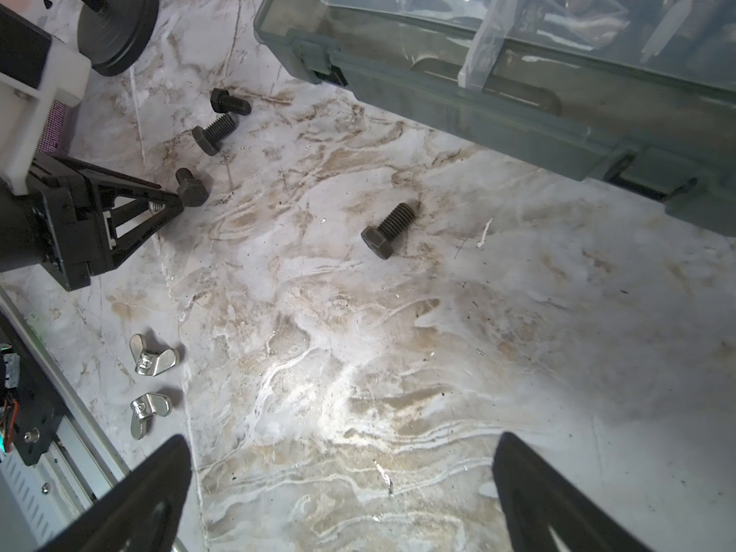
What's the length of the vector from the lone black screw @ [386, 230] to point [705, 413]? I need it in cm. About 18 centimetres
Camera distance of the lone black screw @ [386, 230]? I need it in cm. About 20 centimetres
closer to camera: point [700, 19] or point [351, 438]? Point [700, 19]
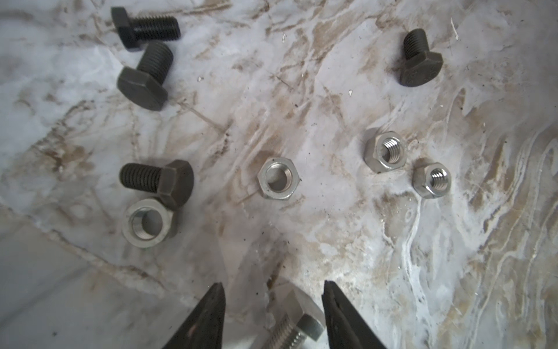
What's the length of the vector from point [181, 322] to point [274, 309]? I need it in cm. About 5 centimetres
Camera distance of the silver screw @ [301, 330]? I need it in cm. About 10 centimetres
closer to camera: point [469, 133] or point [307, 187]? Point [307, 187]
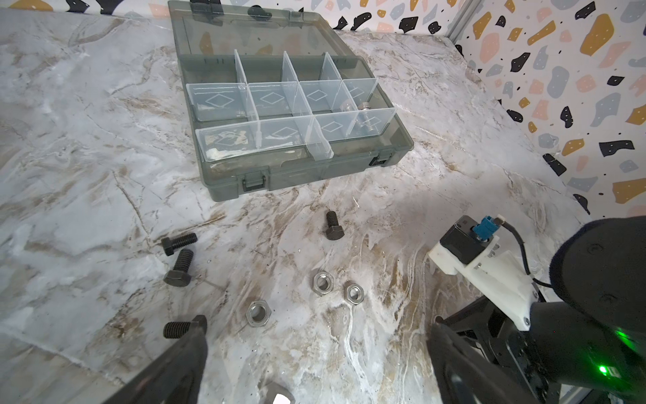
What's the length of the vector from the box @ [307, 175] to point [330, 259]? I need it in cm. About 11 centimetres
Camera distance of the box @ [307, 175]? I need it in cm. About 30 centimetres
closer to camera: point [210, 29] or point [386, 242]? Point [386, 242]
